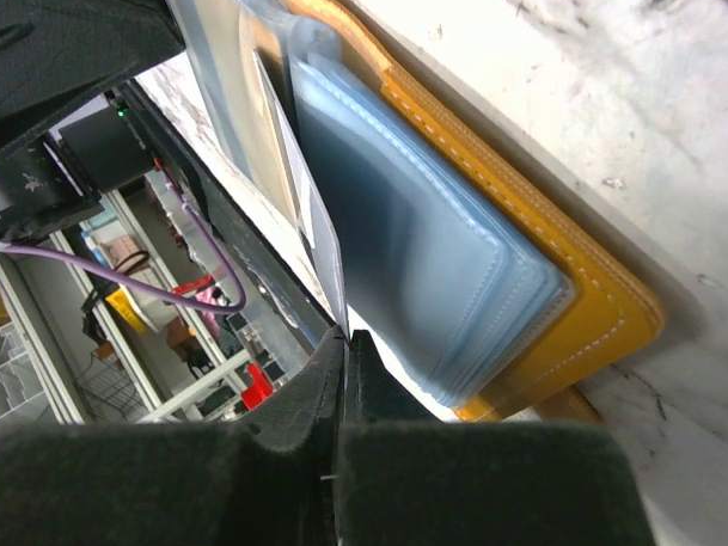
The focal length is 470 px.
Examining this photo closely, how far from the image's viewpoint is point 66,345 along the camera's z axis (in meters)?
2.27

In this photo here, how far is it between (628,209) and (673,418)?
0.04 metres

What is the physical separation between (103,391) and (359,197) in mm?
2487

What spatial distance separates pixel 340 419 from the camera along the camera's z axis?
8.0 cm

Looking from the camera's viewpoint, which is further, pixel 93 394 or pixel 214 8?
pixel 93 394

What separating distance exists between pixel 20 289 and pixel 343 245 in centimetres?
278.3

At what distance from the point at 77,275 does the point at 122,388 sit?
64.2 cm

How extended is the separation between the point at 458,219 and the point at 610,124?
2.5cm

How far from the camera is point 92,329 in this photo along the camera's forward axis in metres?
2.27

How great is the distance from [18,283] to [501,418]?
2.85 meters

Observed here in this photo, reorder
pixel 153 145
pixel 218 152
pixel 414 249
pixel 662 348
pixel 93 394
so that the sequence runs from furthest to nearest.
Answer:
pixel 93 394 → pixel 153 145 → pixel 218 152 → pixel 414 249 → pixel 662 348

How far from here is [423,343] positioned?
0.12 metres

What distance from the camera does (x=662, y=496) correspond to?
0.09 metres

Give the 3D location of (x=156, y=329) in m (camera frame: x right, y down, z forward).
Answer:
(-1.041, 0.282, 2.353)

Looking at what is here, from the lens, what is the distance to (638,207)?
0.199ft

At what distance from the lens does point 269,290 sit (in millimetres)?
375

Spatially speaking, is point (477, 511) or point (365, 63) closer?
point (477, 511)

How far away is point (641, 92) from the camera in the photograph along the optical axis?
2.04 inches

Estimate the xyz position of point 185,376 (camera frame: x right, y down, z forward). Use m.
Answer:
(-0.876, 0.512, 2.310)

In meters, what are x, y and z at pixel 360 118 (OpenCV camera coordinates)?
(-0.001, -0.027, 0.083)

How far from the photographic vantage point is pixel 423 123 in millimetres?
77

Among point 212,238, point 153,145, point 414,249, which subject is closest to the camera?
point 414,249

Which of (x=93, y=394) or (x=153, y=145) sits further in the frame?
(x=93, y=394)
